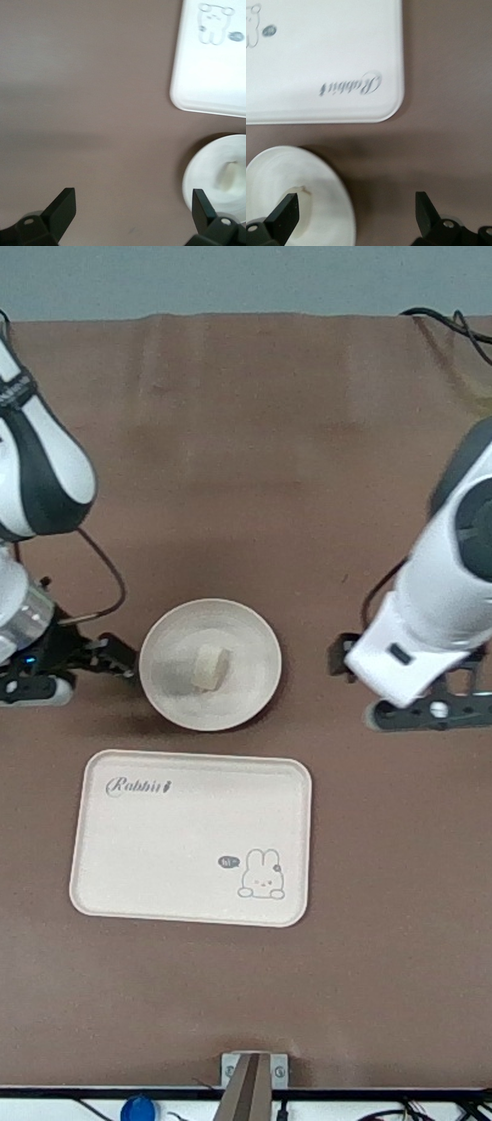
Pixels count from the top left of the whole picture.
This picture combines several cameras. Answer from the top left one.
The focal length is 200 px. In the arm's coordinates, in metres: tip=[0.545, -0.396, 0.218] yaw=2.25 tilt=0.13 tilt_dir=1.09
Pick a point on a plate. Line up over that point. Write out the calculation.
Plate: pixel (231, 177)
Going straight down, the gripper lands at: (134, 134)
Gap right in the image ≈ 0.194 m
Gap up in the image ≈ -0.095 m
Image right, in the arm's axes = (cos(yaw), sin(yaw)) = (cos(2.25), sin(2.25)) = (-0.628, 0.778)
Image up, in the arm's axes = (-sin(yaw), cos(yaw)) = (-0.778, -0.628)
Move = gap right * image right + gap up * image up = 0.194 * (-0.628, 0.778) + (-0.095) * (-0.778, -0.628) = (-0.048, 0.211) m
New position = tip + move = (0.545, -0.396) + (-0.048, 0.211) = (0.497, -0.185) m
Distance to move = sqrt((-0.048)^2 + 0.211^2) = 0.216 m
Already lined up (within 0.02 m)? 0.216 >= 0.02, so no
